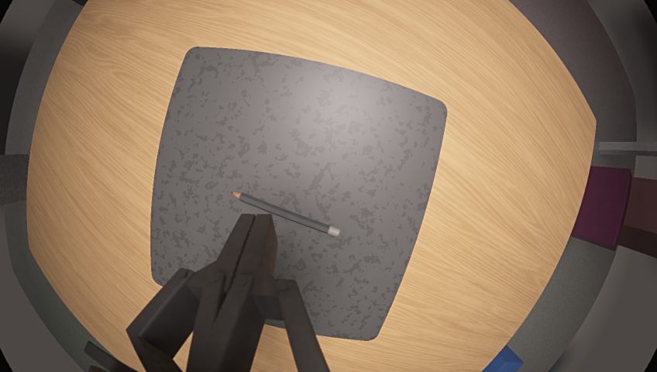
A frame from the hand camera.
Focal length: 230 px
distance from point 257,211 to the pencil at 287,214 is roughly 3.1 centimeters
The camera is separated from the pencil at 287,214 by 20.3 centimeters.
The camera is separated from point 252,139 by 20.2 centimeters.
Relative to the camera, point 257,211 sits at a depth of 20.9 centimeters.
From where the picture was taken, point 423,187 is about 21.4 centimeters away.
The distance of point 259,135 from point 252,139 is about 0.9 centimeters.
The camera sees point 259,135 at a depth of 20.2 centimeters.
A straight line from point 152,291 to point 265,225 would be 26.3 centimeters long.
